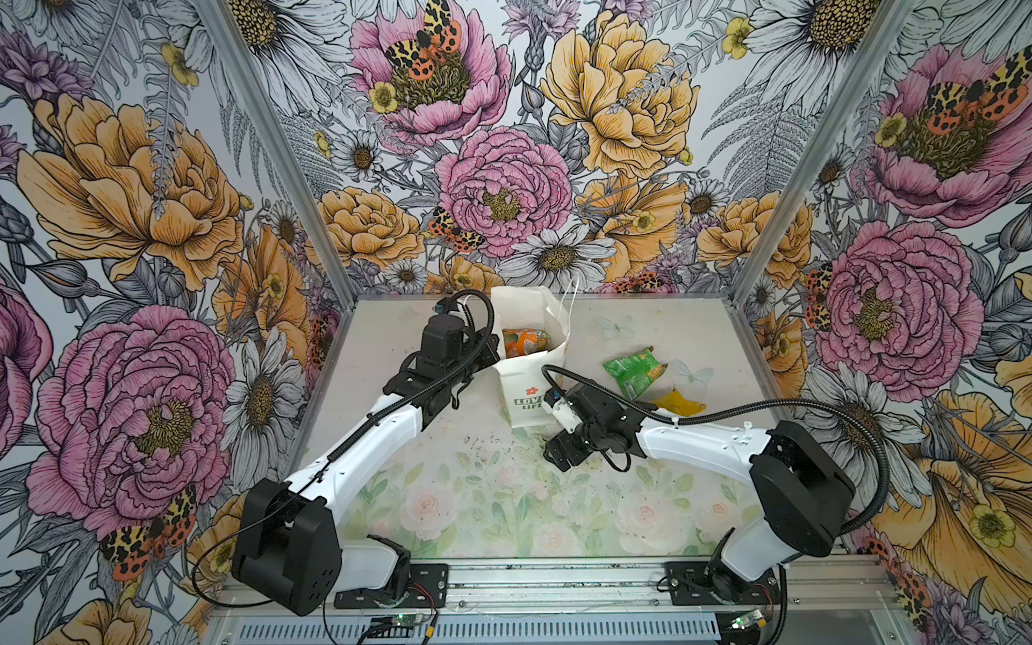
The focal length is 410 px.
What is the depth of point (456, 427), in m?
0.962
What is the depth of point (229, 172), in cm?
77.6
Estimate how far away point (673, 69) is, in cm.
82.0
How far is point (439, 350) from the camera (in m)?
0.613
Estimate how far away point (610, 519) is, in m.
0.837
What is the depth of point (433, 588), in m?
0.749
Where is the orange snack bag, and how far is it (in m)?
(517, 342), 0.962 m
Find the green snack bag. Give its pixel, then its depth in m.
(638, 373), 1.004 m
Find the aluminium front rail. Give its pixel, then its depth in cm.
(477, 587), 76.9 cm
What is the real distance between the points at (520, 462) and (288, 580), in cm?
55.2
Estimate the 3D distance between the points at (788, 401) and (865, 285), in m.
0.514
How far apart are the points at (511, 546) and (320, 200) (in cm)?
92.7
